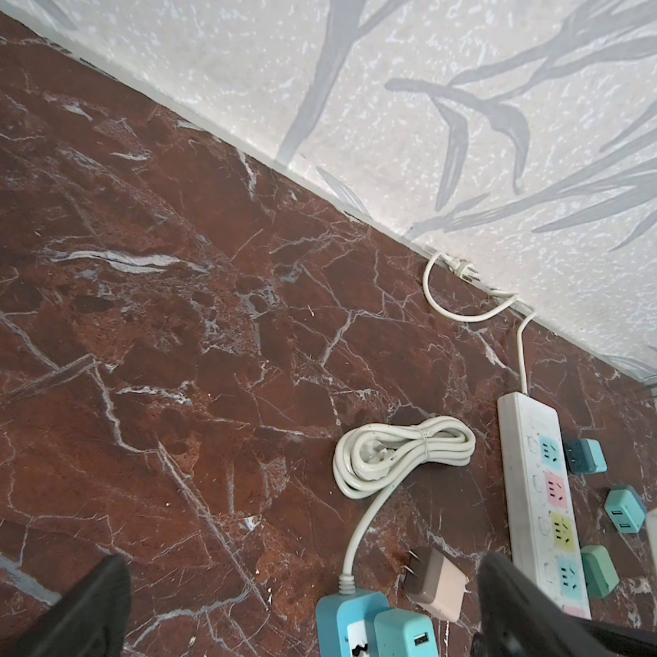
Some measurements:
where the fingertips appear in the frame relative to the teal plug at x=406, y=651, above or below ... above
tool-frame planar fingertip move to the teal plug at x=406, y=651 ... right 6.8 cm and down 19.1 cm
